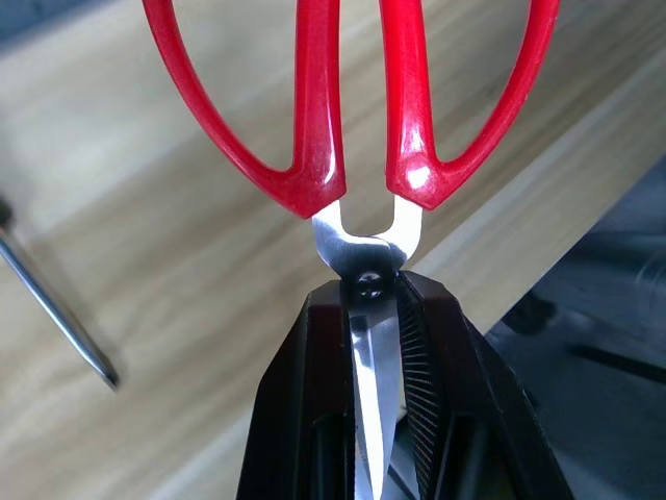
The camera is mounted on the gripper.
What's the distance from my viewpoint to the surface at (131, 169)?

It's roughly 21.7 cm from the lens.

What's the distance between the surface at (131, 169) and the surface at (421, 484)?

My estimate is 20.8 cm.

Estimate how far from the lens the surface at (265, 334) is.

About 20.4 cm from the camera.

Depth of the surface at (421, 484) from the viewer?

About 7.4 cm from the camera.

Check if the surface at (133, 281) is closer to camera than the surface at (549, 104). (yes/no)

yes

